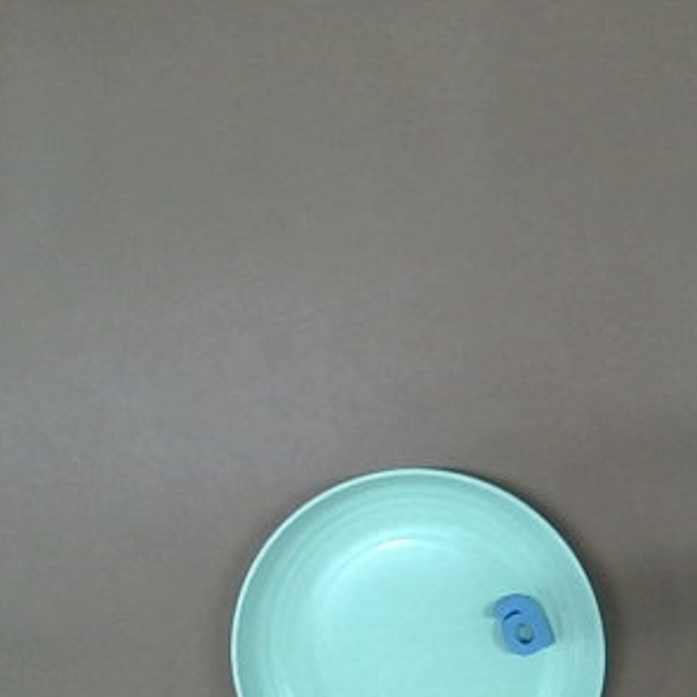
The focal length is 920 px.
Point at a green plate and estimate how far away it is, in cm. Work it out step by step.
Pixel: (373, 648)
Endpoints: (234, 652), (603, 652)
Span in pixels = 603 - 234 = 369 px
Real span ≈ 19.9 cm
Depth = focal length * real span / span in pixels = 920 * 19.9 / 369 = 49.6 cm
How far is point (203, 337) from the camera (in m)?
0.511
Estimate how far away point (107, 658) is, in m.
0.527
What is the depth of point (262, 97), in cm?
50.0
